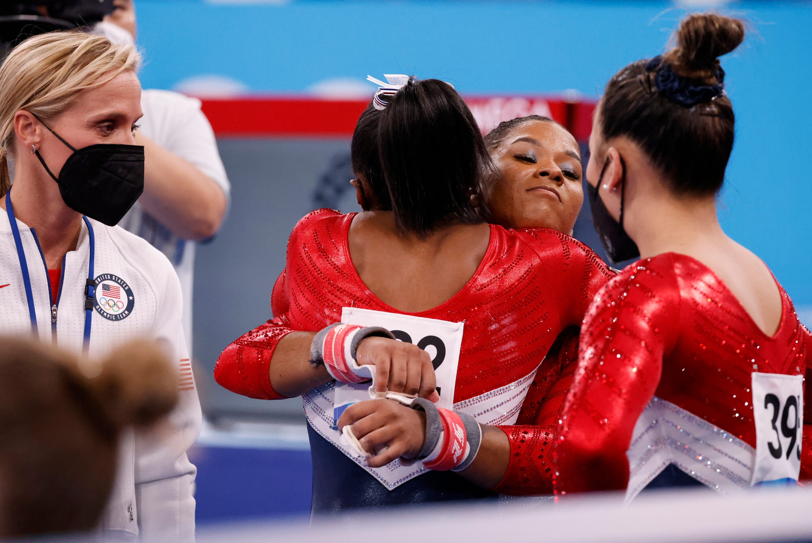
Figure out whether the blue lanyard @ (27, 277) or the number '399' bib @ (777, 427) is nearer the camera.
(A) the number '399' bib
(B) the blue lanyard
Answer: A
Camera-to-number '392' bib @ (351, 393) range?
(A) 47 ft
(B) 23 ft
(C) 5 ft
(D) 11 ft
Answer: C
